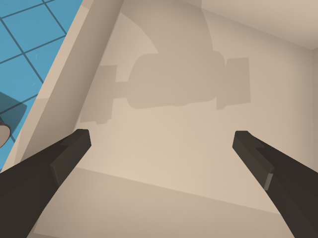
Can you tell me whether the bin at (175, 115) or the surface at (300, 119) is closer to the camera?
The bin at (175, 115).

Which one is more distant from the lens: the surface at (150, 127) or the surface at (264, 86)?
The surface at (264, 86).

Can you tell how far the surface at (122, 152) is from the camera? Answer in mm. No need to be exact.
133 millimetres.

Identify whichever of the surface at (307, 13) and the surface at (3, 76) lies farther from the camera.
The surface at (307, 13).

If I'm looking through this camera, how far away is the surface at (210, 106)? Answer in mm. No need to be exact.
157 millimetres.

